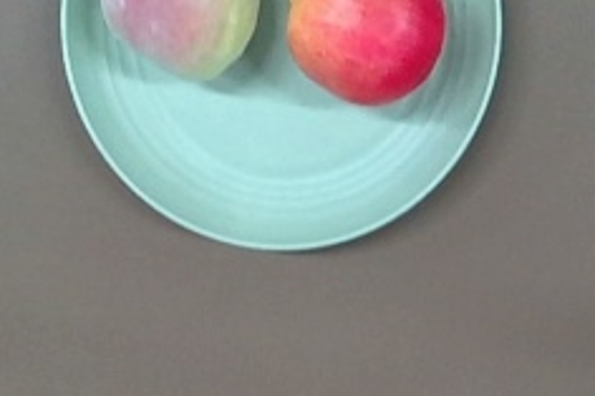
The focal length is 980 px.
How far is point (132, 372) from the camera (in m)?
0.580
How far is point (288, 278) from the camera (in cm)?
55.8
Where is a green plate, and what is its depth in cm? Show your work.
Pixel: (250, 157)
Edge pixels: (61, 21), (500, 21)
Apparent size = 500 - 61 = 439 px
True size: about 22.8 cm
Distance from the camera = focal length * true size / apparent size = 980 * 22.8 / 439 = 50.9 cm
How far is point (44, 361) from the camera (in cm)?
58.4
